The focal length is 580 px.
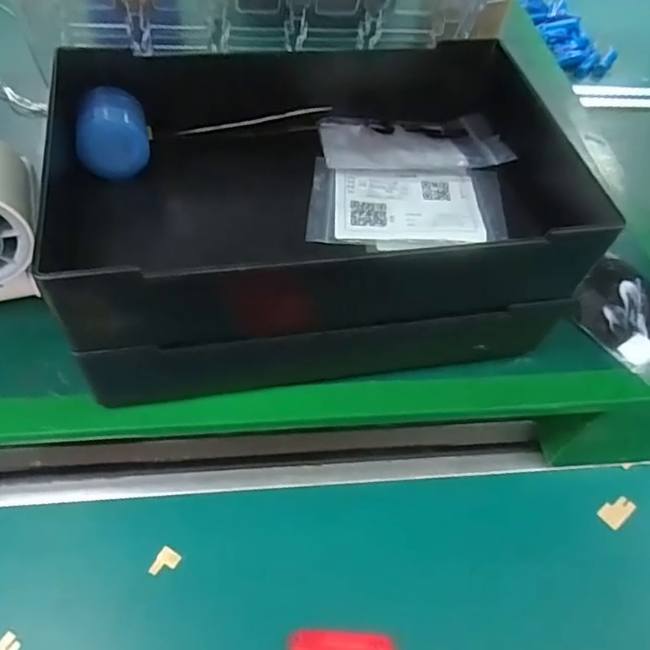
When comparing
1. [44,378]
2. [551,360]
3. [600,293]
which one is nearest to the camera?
[44,378]

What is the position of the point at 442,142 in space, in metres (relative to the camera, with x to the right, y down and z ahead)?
(0.071, -0.111, 0.358)

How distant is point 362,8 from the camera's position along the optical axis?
1.095 ft

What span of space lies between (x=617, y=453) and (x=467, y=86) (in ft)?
0.902

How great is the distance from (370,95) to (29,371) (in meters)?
0.272

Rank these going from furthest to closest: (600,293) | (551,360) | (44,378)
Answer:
(600,293), (551,360), (44,378)

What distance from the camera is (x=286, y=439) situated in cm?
41.9

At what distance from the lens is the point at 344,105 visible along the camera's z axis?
1.253 feet

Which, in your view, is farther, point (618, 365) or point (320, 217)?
point (618, 365)

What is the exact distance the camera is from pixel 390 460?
412mm

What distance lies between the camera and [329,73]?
39.1 centimetres

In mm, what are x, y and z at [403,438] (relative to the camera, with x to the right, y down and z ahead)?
(56, 82, 418)

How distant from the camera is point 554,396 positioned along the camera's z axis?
341 mm

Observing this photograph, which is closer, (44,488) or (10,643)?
(10,643)

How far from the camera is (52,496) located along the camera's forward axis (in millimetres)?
381

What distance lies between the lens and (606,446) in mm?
403

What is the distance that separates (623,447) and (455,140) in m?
0.239

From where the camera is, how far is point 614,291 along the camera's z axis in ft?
1.282

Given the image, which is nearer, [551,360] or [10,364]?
[10,364]

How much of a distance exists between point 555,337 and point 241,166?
224 mm

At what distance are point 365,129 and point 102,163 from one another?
0.154m

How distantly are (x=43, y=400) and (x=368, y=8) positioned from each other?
0.281 m

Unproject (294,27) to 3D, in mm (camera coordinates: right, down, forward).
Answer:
(-18, -170, 334)
